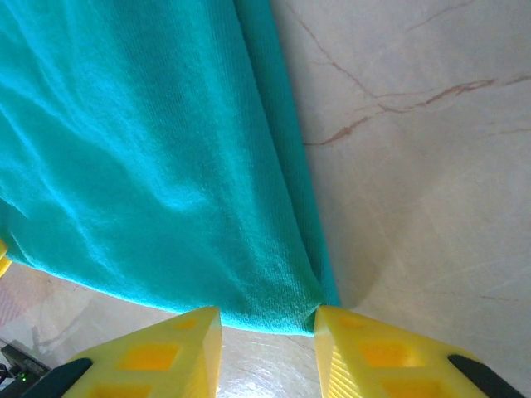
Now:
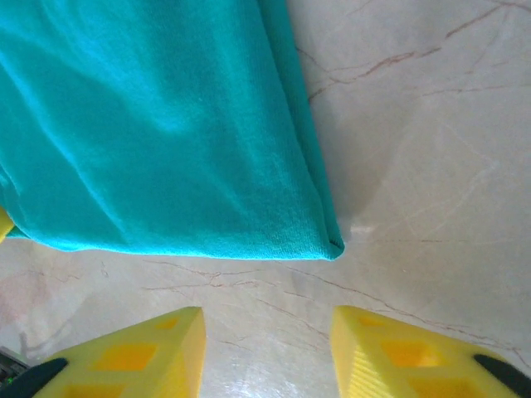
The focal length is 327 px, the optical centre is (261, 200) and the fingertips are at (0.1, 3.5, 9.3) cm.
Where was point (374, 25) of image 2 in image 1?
[443, 44]
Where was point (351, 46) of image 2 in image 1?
[410, 67]
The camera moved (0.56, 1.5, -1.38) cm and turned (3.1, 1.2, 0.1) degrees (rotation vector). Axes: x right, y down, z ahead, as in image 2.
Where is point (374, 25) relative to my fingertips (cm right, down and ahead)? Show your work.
Match in image 1: (443, 44)
Lens distortion: small
With the camera's turn undone = (443, 44) rotated by (-3.1, -1.2, -0.1) degrees = (430, 66)
Parallax in x = 430 − 374 = 56 px
Pixels from centre = 430 − 261 = 169 px
Depth = (focal length × move right − pixels from centre × move ahead) ÷ parallax = (327 × 0.56 − 169 × (-1.38)) ÷ 56 = (183.12 − (-233.22)) ÷ 56 = 416.34 ÷ 56 = 7.4 cm
Right of the camera = (x − centre x) × depth ÷ focal length = (374 − 261) × 7.4 ÷ 327 = 2.6 cm
Down from the camera = (y − centre y) × depth ÷ focal length = (25 − 200) × 7.4 ÷ 327 = -4.0 cm
From the fingertips = (right, down, depth) − fingertips = (2.6, -4.0, 7.4) − (0.1, 3.5, 9.3) = (2.5, -7.5, -1.9) cm
Is that point where the fingertips would close? no
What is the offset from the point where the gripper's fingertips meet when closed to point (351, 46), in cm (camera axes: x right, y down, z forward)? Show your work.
Match in image 1: (410, 67)
Lens distortion: small
With the camera's turn undone = (410, 67) rotated by (-3.1, -1.2, -0.1) degrees = (399, 88)
Parallax in x = 399 − 351 = 48 px
Pixels from centre = 399 − 261 = 138 px
Depth = (focal length × move right − pixels from centre × move ahead) ÷ parallax = (327 × 0.56 − 138 × (-1.38)) ÷ 48 = (183.12 − (-190.44)) ÷ 48 = 373.56 ÷ 48 = 7.8 cm
Right of the camera = (x − centre x) × depth ÷ focal length = (351 − 261) × 7.8 ÷ 327 = 2.1 cm
Down from the camera = (y − centre y) × depth ÷ focal length = (46 − 200) × 7.8 ÷ 327 = -3.7 cm
From the fingertips = (right, down, depth) − fingertips = (2.1, -3.7, 7.8) − (0.1, 3.5, 9.3) = (2.0, -7.2, -1.5) cm
Is that point where the fingertips would close? no
